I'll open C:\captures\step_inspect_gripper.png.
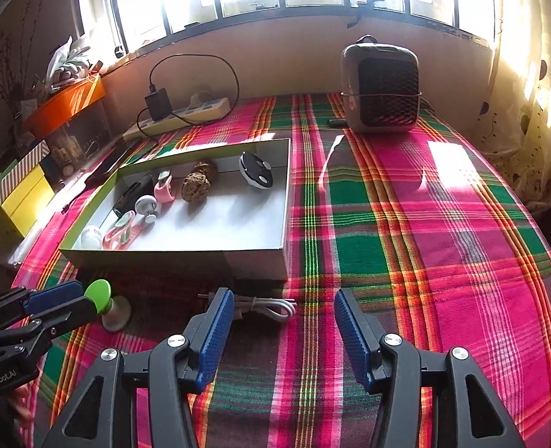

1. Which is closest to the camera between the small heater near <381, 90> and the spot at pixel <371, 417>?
spot at pixel <371, 417>
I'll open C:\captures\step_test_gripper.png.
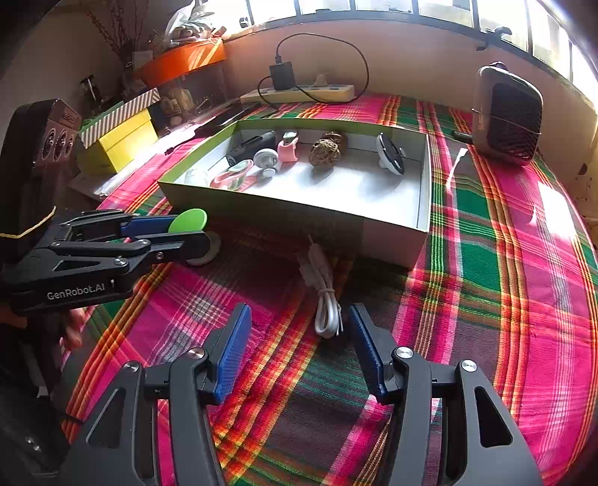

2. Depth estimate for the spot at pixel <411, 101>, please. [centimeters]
37.2
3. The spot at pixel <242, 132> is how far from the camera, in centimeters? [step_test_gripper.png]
28.4
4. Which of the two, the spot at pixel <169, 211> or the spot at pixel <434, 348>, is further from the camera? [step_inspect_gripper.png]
spot at pixel <169, 211>
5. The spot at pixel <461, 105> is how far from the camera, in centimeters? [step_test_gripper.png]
33.9
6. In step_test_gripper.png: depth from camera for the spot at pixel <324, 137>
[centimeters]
22.1
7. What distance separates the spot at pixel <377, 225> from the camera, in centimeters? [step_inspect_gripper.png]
18.7
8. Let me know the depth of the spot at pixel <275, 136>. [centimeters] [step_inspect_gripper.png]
32.5
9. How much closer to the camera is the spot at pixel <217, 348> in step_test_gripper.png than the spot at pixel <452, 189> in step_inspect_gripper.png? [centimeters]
13.1
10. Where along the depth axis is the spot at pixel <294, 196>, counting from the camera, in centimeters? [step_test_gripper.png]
19.9
